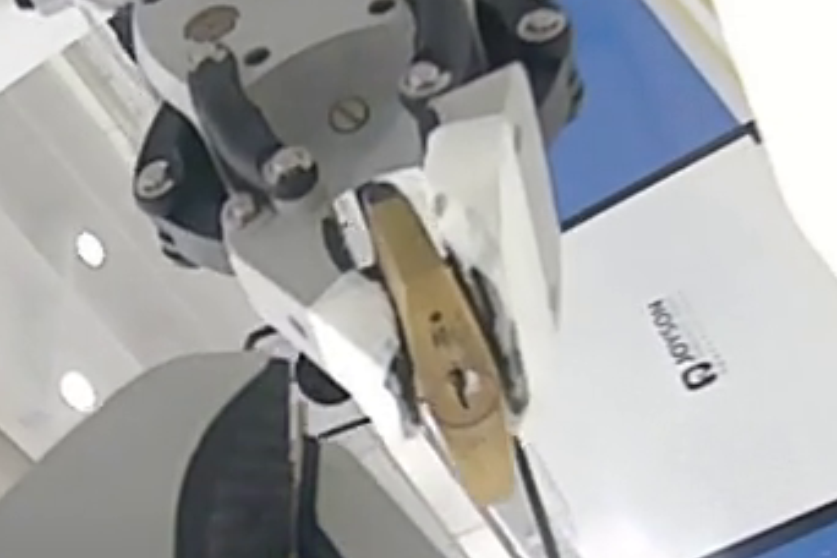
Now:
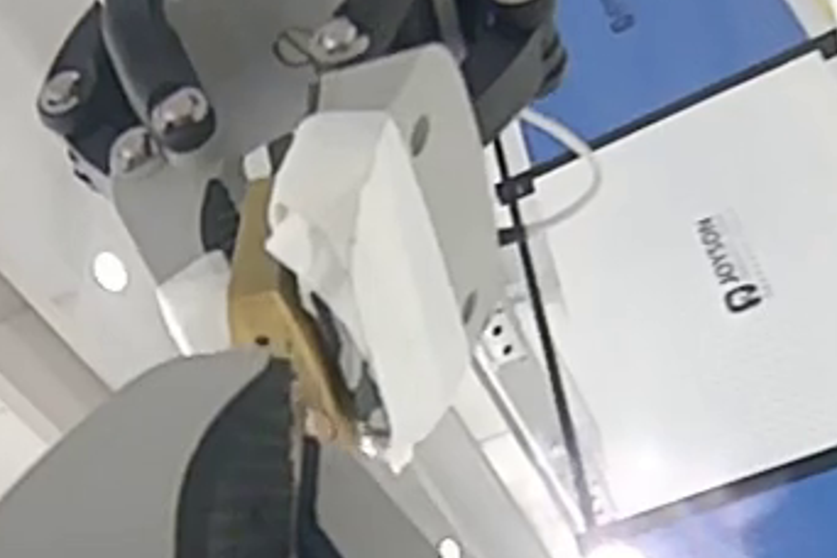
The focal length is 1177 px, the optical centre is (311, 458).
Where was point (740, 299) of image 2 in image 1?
[696, 377]
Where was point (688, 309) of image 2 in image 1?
[649, 390]
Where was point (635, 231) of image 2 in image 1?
[593, 317]
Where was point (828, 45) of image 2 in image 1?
[751, 131]
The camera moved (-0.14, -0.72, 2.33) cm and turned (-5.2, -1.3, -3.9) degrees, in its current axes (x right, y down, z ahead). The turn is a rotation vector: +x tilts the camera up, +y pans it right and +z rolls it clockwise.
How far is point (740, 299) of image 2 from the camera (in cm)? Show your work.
Match in image 1: (696, 377)
Lens distortion: small
Corrected for the turn = (696, 377) rotated by (5.2, 1.3, 3.9) degrees = (738, 296)
Parallax in y = 296 - 299 = -3 px, too small to triangulate
Depth by eye ≈ 305.8 cm
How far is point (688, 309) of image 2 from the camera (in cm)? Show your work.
Match in image 1: (649, 390)
Lens distortion: small
Corrected for the turn = (649, 390) rotated by (5.2, 1.3, 3.9) degrees = (689, 306)
Parallax in y = 306 - 309 = -3 px, too small to triangulate
Depth by eye ≈ 312.9 cm
